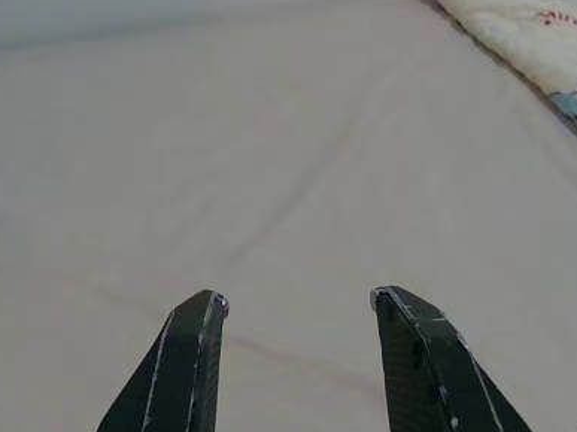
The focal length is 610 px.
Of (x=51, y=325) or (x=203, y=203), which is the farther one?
(x=203, y=203)

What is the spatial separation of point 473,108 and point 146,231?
44.6 cm

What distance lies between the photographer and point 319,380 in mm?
486

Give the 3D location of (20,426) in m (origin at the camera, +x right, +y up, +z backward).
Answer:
(-0.199, -0.156, -0.440)

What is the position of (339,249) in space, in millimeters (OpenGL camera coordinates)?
(48, -32, -589)

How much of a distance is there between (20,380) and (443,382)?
0.462 metres

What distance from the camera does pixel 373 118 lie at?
754 mm

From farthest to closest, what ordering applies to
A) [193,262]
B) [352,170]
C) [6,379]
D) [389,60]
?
1. [389,60]
2. [352,170]
3. [193,262]
4. [6,379]

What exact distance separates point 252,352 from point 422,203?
0.256m

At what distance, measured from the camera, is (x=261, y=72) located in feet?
2.670

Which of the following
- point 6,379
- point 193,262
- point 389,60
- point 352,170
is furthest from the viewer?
point 389,60

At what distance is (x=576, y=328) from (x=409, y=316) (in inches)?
20.17

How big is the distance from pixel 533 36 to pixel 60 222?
0.659 m

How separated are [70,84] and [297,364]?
0.501 meters

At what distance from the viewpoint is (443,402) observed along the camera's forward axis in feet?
0.257

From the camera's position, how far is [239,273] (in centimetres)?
56.0

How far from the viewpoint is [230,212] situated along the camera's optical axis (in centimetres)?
61.6

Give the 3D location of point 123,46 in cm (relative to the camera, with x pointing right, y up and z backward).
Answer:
(-23.2, 23.7, -83.6)

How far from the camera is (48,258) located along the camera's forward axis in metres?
0.554

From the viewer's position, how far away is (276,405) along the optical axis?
0.468 meters

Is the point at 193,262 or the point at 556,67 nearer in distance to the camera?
the point at 193,262

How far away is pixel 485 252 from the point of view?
600mm
